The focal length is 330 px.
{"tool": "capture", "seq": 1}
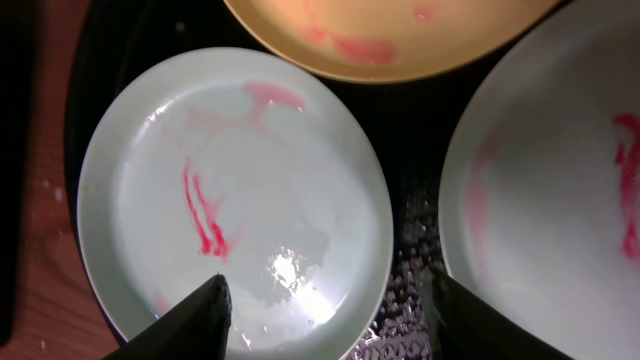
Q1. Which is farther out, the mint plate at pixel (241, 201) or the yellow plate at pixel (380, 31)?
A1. The mint plate.

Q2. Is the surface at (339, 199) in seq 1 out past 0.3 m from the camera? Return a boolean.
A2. False

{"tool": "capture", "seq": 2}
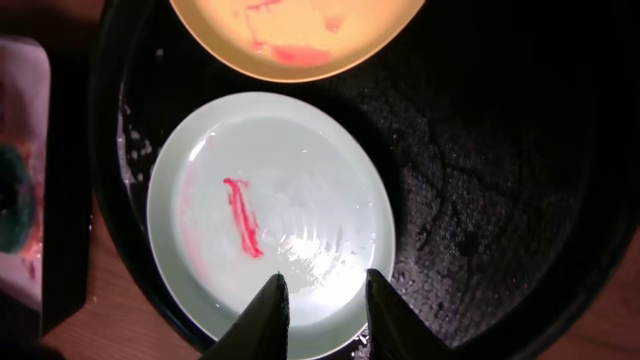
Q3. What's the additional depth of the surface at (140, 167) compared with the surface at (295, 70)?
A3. The surface at (140, 167) is farther by 0.062 m.

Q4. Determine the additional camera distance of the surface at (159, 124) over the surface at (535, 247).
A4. The surface at (159, 124) sits 0.073 m further back.

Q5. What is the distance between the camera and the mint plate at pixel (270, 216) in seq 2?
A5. It's about 0.233 m away.

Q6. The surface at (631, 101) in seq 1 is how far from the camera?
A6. Approximately 0.136 m.

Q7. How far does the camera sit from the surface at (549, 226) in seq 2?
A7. 0.180 m from the camera.

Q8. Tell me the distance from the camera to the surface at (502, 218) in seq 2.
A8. 0.187 m.

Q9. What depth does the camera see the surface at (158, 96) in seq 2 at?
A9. It's about 0.253 m away.

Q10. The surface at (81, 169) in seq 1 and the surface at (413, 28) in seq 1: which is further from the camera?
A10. The surface at (81, 169) in seq 1, it's more distant.

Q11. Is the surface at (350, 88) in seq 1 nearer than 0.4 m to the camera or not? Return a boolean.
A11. True

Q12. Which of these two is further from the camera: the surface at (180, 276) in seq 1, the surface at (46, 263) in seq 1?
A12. Probably the surface at (46, 263) in seq 1.

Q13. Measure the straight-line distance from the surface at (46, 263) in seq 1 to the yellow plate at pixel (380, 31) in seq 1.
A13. It's about 0.276 m.

